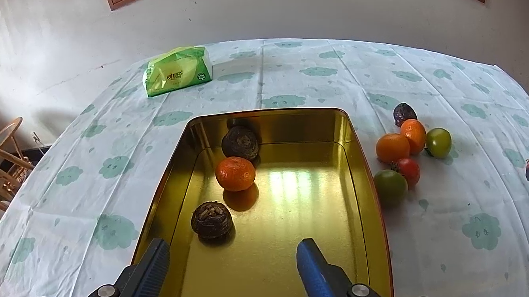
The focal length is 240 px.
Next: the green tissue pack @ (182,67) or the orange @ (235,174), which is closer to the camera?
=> the orange
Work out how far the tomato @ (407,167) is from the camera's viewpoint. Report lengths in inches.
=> 8in
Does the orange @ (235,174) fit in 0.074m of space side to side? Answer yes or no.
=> yes
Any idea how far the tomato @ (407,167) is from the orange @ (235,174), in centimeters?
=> 17cm
